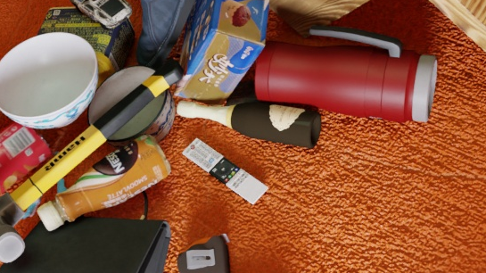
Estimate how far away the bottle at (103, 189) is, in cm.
99.2
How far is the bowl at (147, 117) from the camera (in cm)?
106.9
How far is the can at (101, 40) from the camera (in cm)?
117.2
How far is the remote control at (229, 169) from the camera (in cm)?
100.3
